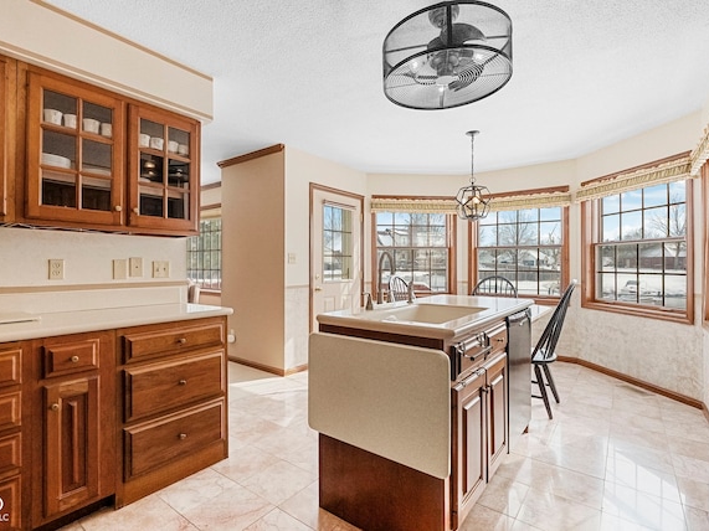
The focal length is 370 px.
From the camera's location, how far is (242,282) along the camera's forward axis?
4.40m

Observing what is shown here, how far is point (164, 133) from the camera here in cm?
234

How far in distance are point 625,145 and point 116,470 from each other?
199 inches

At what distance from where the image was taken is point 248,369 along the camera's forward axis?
4.29 meters

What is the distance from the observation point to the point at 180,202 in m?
2.42

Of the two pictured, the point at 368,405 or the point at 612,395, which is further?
the point at 612,395

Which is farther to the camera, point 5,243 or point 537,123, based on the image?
point 537,123

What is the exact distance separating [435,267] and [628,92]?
3.02 metres

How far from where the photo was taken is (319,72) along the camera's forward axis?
2.56 meters

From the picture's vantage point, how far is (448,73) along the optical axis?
1.68m

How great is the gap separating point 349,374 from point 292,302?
8.19ft

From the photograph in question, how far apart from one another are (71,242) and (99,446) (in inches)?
44.8

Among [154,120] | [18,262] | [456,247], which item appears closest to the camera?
[18,262]

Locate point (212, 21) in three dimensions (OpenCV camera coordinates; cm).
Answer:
(-77, -133, 202)

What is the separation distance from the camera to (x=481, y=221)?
5.30m

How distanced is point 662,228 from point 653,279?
50cm

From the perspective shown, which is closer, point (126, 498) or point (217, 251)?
point (126, 498)

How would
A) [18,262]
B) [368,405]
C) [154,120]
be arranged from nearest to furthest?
[368,405]
[18,262]
[154,120]

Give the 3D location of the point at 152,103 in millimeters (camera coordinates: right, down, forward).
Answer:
(-1244, -996, 2278)

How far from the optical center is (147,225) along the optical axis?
87.7 inches

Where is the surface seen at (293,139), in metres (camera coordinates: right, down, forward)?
(-0.64, -1.32, 3.91)

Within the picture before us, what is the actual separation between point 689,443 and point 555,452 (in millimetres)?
981

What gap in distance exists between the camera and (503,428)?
6.90 ft
